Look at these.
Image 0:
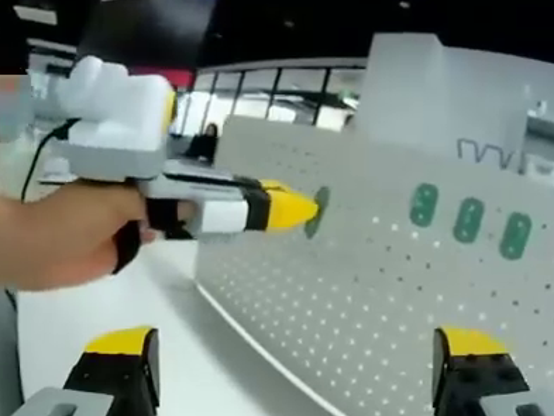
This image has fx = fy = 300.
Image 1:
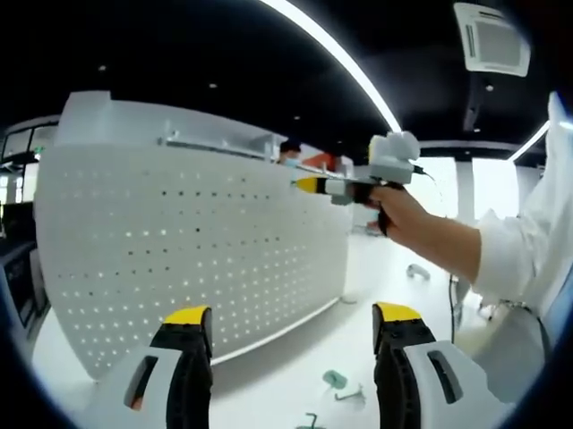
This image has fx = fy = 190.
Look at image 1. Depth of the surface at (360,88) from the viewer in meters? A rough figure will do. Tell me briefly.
About 2.30m from the camera.
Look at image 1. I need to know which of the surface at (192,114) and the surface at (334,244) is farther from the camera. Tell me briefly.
The surface at (192,114) is deeper.
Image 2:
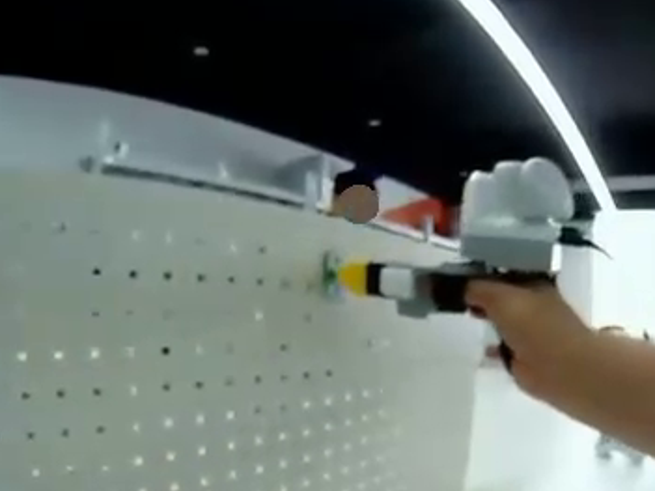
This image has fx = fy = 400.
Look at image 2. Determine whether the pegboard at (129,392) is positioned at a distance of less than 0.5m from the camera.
yes
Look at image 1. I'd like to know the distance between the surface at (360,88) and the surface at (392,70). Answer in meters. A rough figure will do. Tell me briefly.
About 0.67m, straight-line.
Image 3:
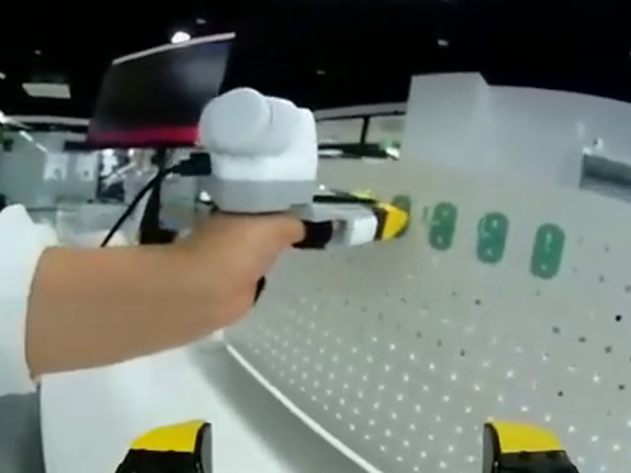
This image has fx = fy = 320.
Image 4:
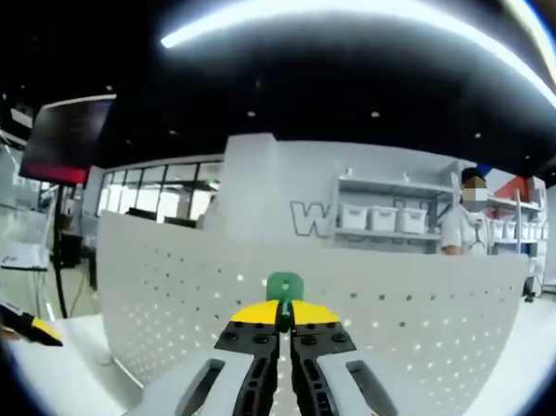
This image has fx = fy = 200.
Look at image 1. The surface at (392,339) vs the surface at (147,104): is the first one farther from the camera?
no
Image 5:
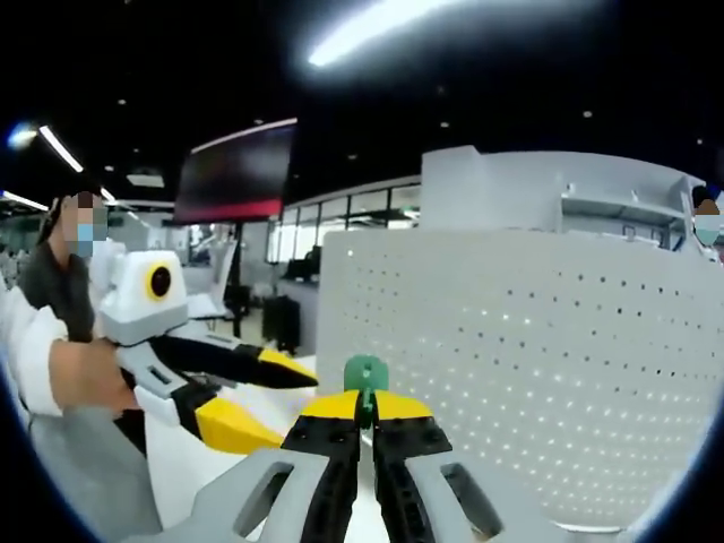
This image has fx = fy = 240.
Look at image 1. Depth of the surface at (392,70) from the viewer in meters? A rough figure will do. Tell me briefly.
It's 1.71m away.
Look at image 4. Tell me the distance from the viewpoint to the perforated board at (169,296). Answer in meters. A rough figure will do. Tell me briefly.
Looks like 0.20m.
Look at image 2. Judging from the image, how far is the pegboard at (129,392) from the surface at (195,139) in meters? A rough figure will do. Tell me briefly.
~2.89m
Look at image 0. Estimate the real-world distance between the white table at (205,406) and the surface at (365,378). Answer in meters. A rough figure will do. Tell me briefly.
It comes to 0.21m.
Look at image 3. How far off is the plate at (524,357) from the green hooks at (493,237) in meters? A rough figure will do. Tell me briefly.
About 0.11m, straight-line.
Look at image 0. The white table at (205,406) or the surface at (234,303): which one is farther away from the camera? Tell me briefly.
The surface at (234,303) is the farther one.
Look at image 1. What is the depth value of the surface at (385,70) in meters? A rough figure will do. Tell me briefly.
1.76m or so.
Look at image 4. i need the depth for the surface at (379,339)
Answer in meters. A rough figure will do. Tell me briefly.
That's 0.13m.
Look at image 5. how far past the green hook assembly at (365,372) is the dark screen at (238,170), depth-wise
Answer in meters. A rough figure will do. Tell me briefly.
About 0.54m.
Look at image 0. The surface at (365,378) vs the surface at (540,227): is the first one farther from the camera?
yes
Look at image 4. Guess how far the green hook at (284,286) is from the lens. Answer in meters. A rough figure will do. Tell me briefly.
I'd estimate 0.13m.
